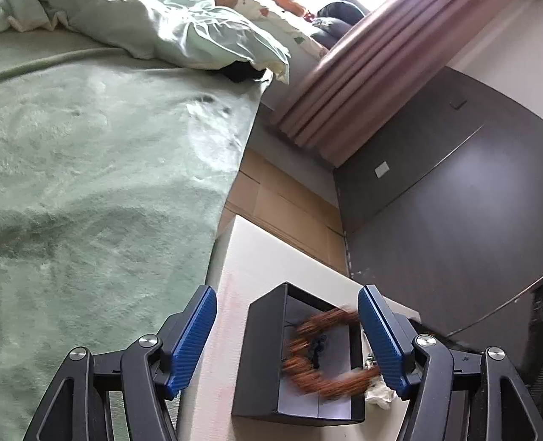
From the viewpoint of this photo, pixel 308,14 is 1.6 metres away.
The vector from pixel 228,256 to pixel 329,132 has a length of 1.5 metres.
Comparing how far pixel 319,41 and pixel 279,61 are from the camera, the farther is pixel 319,41.
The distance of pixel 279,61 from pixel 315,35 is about 1.0 metres.
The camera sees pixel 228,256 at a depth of 0.3 metres.
